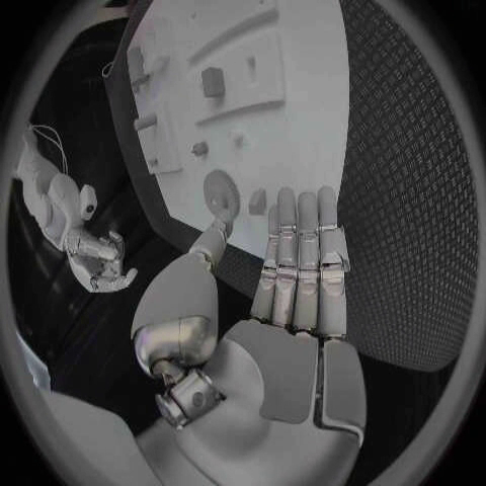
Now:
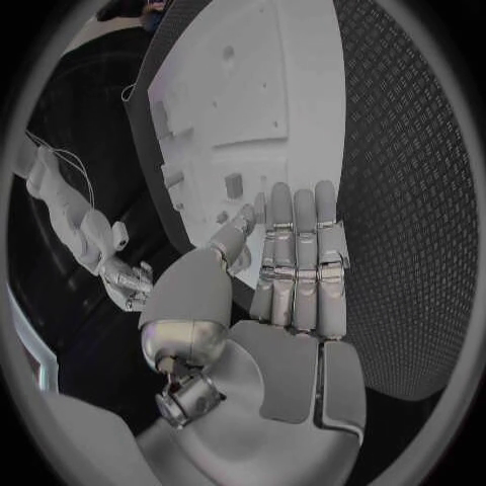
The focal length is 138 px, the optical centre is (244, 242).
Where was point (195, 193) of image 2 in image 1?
[169, 134]
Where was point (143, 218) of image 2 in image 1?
[126, 210]
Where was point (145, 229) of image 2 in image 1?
[129, 222]
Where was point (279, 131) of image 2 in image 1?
[265, 9]
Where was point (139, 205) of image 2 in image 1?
[122, 196]
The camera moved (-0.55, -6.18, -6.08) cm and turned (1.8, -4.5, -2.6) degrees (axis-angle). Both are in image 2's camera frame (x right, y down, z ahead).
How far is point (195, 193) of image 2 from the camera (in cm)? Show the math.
Same point in image 1: (169, 134)
Lens distortion: too large to triangulate
Depth ≈ 24.9 cm
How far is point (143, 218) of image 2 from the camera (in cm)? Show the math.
Same point in image 1: (126, 210)
Lens distortion: too large to triangulate
Depth ≈ 120.7 cm
